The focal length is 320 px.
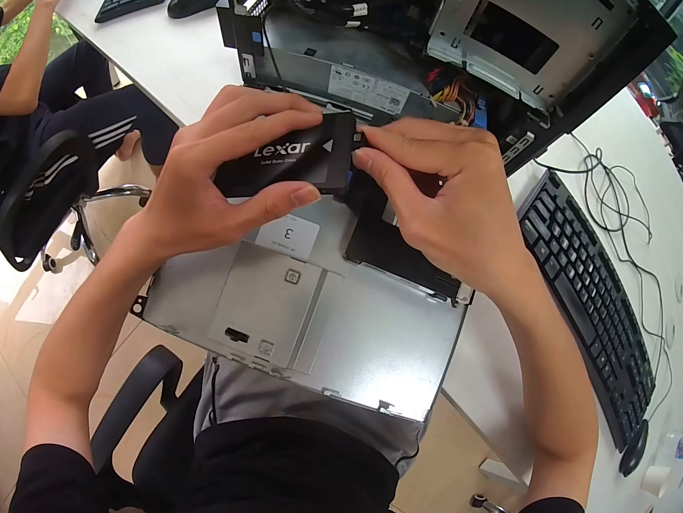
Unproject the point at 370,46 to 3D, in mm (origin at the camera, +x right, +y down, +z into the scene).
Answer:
(38, -211, 276)

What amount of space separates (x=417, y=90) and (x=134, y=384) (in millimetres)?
531

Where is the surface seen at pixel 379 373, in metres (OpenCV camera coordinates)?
(0.038, 0.106, 0.280)

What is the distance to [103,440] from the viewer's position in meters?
0.34

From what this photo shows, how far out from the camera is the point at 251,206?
189 mm

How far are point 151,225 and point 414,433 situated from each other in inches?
20.09

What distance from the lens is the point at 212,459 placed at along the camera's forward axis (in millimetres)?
373

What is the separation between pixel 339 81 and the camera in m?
0.28

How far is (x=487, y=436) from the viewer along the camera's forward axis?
28.5 cm

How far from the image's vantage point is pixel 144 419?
0.52 meters

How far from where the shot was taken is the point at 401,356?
28.5cm

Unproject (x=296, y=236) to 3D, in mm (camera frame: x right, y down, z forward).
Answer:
(-41, -18, 289)

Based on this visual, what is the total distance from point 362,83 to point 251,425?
473 millimetres

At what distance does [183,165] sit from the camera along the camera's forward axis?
0.16 metres

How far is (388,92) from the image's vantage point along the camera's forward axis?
0.28 metres
